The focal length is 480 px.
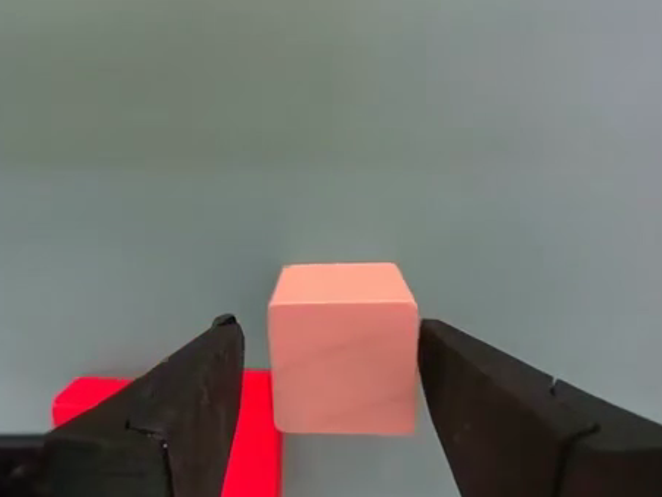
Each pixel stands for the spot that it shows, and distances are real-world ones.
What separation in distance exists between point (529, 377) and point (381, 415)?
0.120 ft

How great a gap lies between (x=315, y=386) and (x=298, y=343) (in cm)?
1.0

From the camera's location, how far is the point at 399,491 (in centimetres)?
14.0

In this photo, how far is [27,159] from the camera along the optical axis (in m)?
0.120

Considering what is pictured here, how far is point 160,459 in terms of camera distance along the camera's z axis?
0.180 ft

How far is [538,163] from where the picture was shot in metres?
0.120

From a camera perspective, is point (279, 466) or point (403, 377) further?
point (279, 466)

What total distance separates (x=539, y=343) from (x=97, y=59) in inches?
5.36

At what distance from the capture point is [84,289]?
127 millimetres

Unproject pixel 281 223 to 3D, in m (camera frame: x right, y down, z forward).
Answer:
(-0.013, -0.006, 0.123)

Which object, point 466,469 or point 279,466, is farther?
point 279,466

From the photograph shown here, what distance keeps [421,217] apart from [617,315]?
0.058 m

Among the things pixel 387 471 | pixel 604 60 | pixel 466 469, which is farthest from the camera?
pixel 387 471

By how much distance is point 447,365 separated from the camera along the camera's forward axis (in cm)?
9.1

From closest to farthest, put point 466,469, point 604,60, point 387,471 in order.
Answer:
1. point 466,469
2. point 604,60
3. point 387,471

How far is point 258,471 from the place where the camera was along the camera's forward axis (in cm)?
11.9

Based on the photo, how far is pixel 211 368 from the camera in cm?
7.7

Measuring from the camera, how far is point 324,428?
0.341 feet

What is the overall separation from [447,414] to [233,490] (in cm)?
6.1

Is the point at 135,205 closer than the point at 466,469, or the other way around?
the point at 466,469

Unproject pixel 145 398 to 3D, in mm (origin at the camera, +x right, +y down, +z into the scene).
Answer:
(-26, 21, 65)

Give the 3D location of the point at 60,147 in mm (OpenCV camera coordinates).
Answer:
(-71, -27, 119)

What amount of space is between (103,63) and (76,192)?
0.034 m
